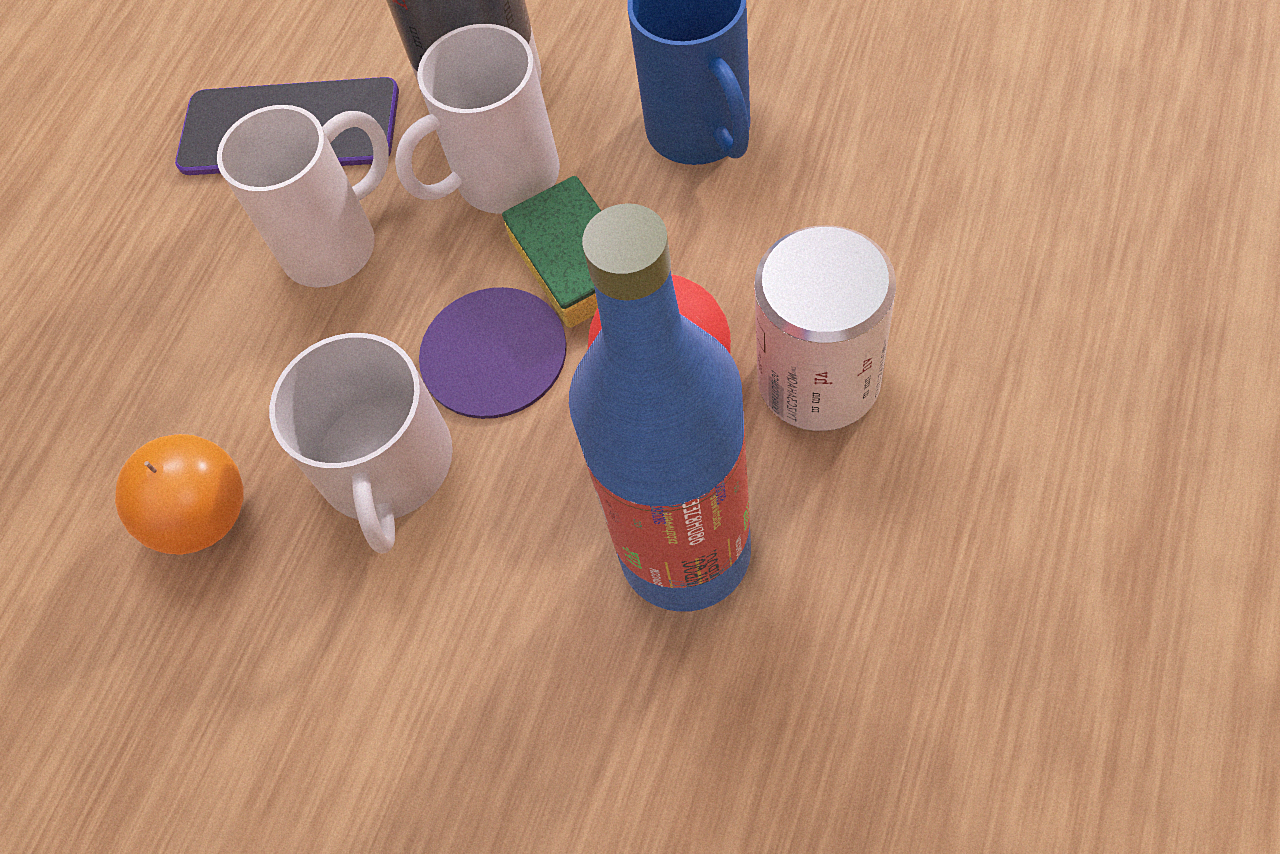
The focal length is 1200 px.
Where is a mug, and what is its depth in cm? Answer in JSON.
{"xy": [486, 139], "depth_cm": 74.6}
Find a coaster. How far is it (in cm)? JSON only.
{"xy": [492, 353], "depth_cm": 75.8}
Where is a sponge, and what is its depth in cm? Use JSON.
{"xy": [557, 246], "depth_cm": 76.0}
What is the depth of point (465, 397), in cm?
74.6
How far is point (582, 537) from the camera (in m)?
0.699
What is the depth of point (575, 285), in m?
0.745
